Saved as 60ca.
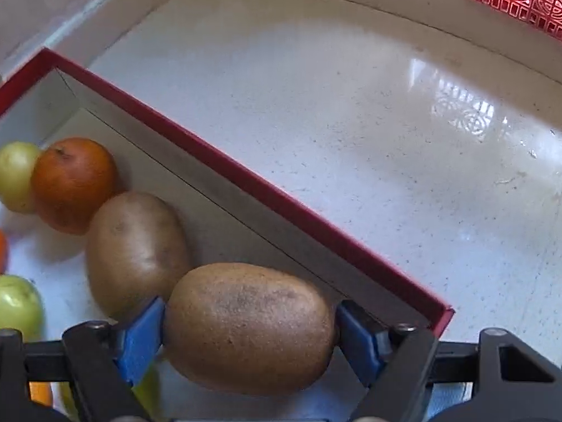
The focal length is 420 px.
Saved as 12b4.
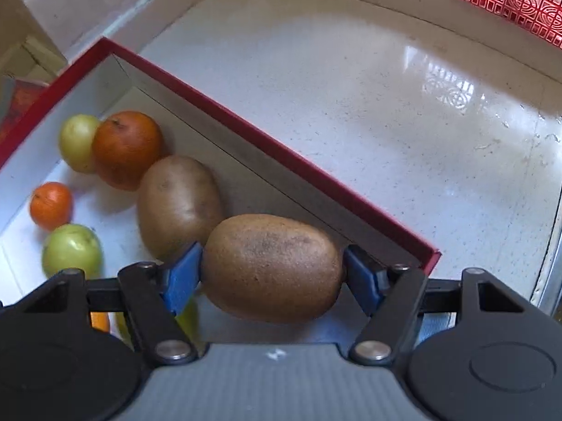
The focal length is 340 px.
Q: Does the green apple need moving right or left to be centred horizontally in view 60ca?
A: Right
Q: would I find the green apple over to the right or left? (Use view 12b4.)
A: Left
